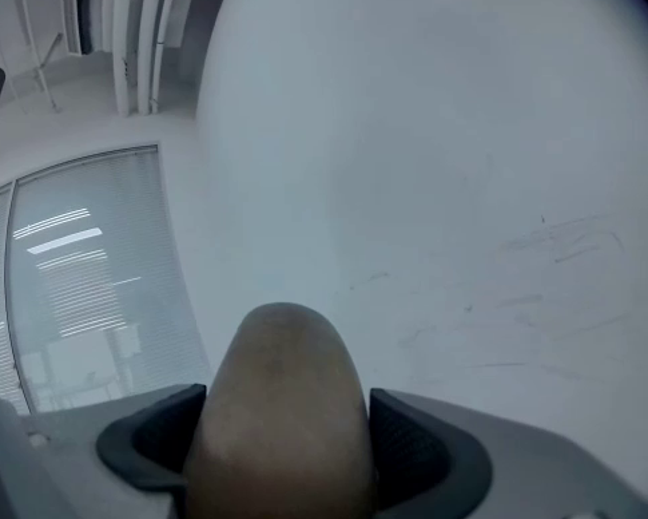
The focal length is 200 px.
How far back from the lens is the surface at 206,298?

92.1 cm

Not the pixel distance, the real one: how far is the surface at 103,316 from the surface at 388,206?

124.9 cm

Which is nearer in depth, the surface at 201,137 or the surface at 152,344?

The surface at 152,344

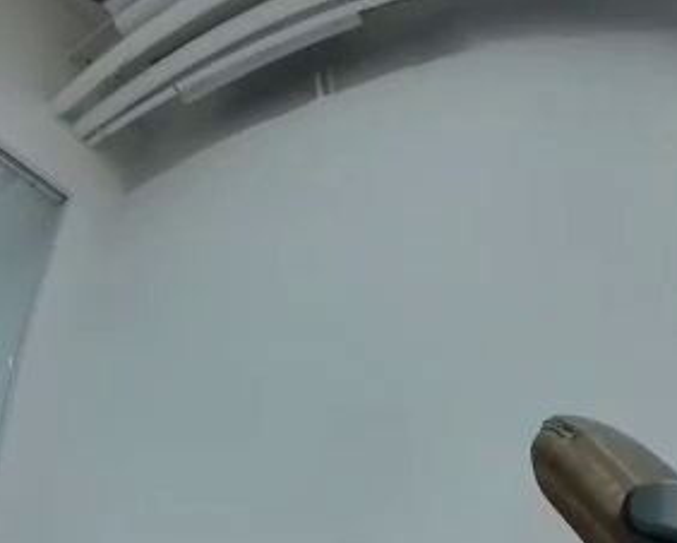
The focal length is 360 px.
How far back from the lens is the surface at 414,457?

73.2 cm

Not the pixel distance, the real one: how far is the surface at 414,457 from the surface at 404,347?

25.8 cm

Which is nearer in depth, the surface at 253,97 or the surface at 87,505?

The surface at 87,505

